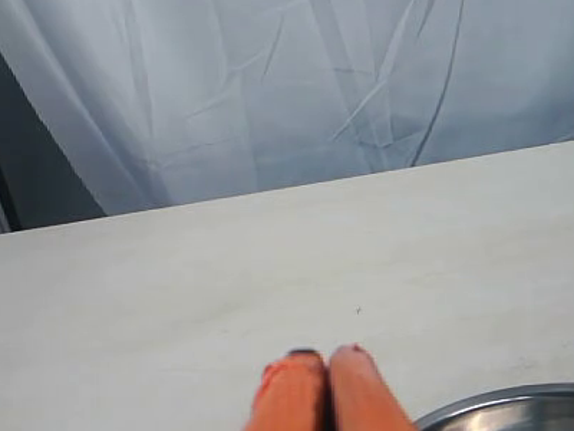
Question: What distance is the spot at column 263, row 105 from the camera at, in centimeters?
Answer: 72.8 centimeters.

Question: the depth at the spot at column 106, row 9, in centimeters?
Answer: 66.4 centimeters.

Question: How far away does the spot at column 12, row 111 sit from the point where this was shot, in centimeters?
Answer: 77.1 centimeters.

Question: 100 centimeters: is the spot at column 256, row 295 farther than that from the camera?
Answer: Nope.

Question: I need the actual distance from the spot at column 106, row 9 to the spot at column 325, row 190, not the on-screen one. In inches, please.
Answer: 10.3 inches.

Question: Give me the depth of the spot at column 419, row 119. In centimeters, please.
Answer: 74.7 centimeters.

